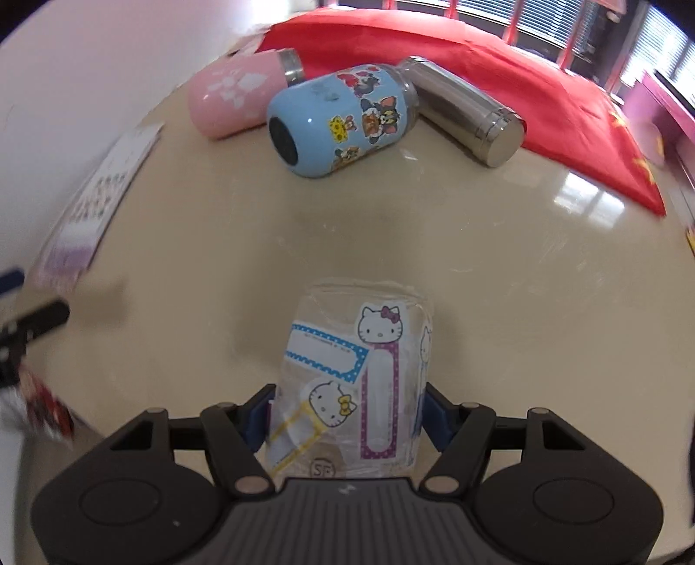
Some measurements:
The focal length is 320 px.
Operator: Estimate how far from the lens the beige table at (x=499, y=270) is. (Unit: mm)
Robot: Roughly 230 millimeters.
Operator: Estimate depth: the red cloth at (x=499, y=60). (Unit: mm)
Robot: Roughly 335 millimeters.
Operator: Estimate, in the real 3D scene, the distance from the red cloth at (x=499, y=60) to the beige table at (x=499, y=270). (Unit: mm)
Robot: Roughly 381 millimeters.
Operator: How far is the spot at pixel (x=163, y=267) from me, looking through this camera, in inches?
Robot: Roughly 9.1 inches.
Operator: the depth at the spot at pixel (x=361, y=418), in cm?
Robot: Roughly 10.1 centimeters.
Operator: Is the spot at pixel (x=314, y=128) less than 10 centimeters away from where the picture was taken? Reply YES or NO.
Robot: NO.
